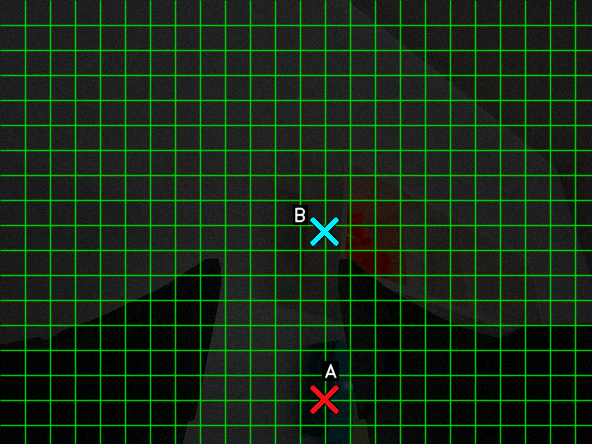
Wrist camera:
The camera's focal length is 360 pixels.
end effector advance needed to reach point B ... 8.9 cm
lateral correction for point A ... right
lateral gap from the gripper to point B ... 2.6 cm to the right
